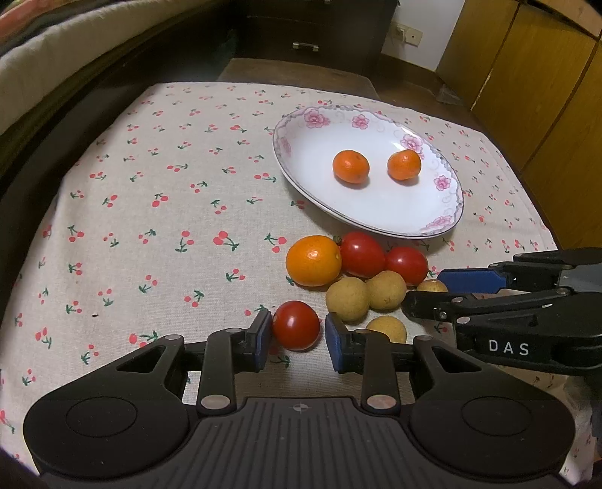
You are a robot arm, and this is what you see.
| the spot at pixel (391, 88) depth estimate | 1.112 metres |
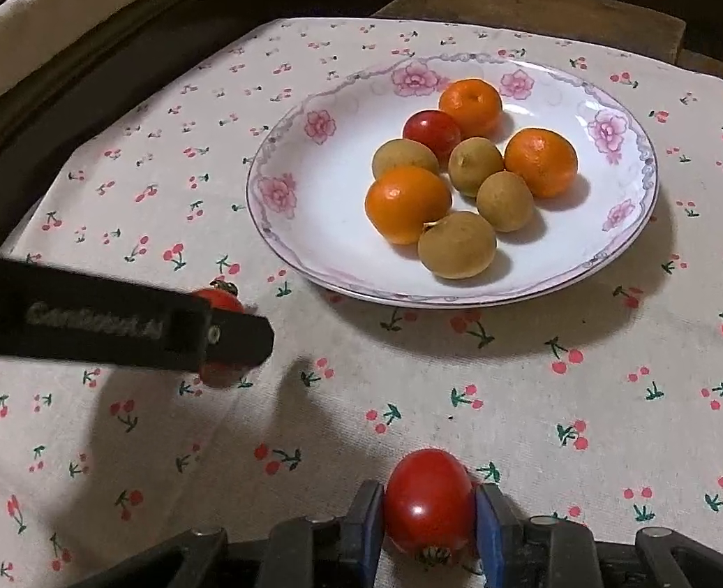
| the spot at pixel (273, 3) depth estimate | 0.485 metres |
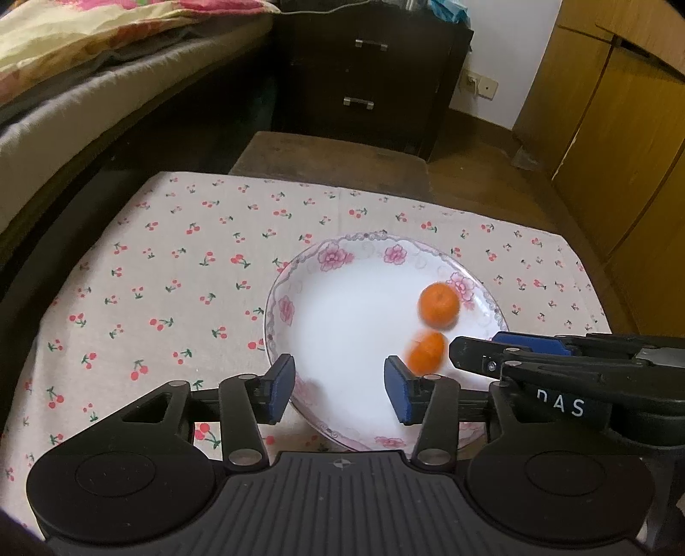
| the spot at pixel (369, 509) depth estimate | 0.046 metres |
